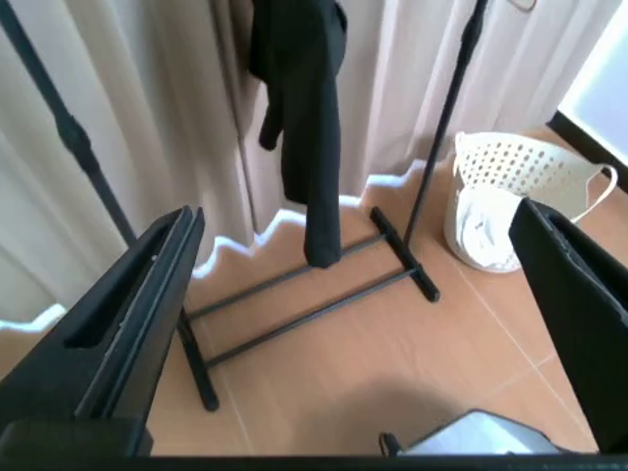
From the spot at (623, 68), how far is the spot at (219, 96), in meters?
Answer:
about 1.48m
How far does the spot at (391, 162) lie from the point of view of this shot, in meters?
Answer:
about 1.61m
The spot at (607, 119) further away than the spot at (397, 75)?
Answer:
yes
Depth of the spot at (207, 442) from the viewer, in meters?
Answer:
about 1.14m
Estimate the distance between the camera and the spot at (626, 83). Measure in meters.
Answer:
about 1.52m
The spot at (623, 68) is it farther from camera than the spot at (219, 96)?
Answer:
yes
How far apart are the spot at (626, 83) and the spot at (607, 119) in real space, point to point, in meters?
Answer:
about 0.15m
